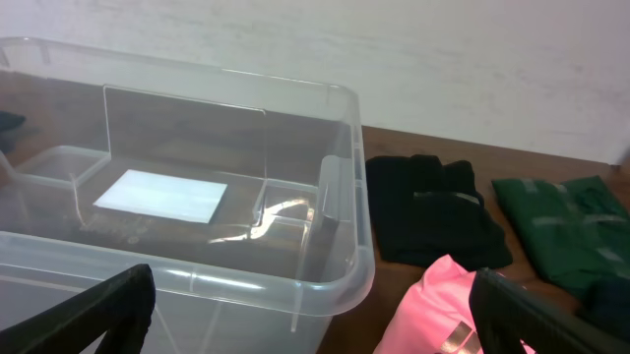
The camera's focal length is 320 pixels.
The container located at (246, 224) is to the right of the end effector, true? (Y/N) N
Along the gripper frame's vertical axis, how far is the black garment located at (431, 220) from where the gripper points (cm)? Move the gripper 10.9 centimeters down.
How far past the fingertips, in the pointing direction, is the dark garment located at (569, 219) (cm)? 24.3 centimeters in the pointing direction.
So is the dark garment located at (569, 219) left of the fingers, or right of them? Right!
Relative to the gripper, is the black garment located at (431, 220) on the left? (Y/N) N
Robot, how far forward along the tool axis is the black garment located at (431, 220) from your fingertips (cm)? Looks like 21.1 centimeters.
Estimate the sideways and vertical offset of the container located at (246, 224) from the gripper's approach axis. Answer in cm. The sideways and vertical offset from the gripper's axis to the container located at (246, 224) is 7.1 centimeters left and 11.6 centimeters down.
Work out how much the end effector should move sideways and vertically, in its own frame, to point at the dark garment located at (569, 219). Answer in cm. It's 29.6 centimeters right and 12.7 centimeters down in the gripper's frame.
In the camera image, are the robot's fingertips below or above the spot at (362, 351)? In the camera image, the robot's fingertips are above the spot at (362, 351).
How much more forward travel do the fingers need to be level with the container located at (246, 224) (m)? Roughly 0.213 meters.
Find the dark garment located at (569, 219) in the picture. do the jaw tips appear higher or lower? In the picture, the jaw tips appear lower than the dark garment located at (569, 219).
